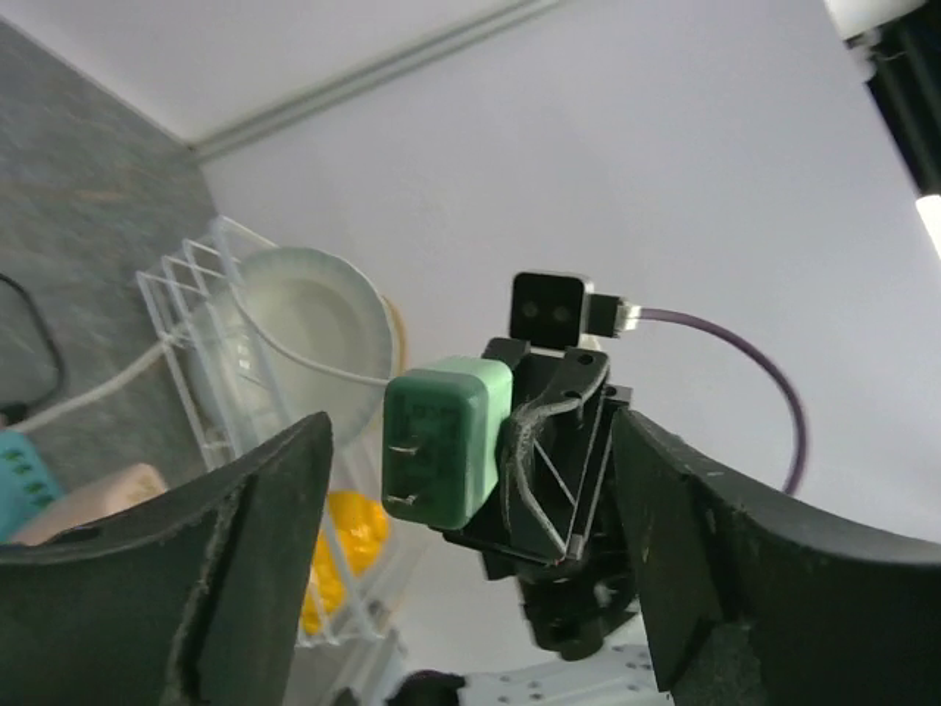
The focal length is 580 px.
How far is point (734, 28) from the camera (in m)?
0.830
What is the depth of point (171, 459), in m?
0.502
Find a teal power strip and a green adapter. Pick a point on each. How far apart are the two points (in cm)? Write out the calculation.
Teal power strip: pixel (27, 486), depth ≈ 32.1 cm
Green adapter: pixel (446, 408), depth ≈ 15.2 cm
Offset in the image plane ≈ 25.3 cm
Depth offset = 32.1 − 15.2 = 16.9 cm
Straight-line distance = √(offset in the image plane² + depth offset²) = √(25.3² + 16.9²) = 30.4 cm
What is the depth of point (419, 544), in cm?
84.4
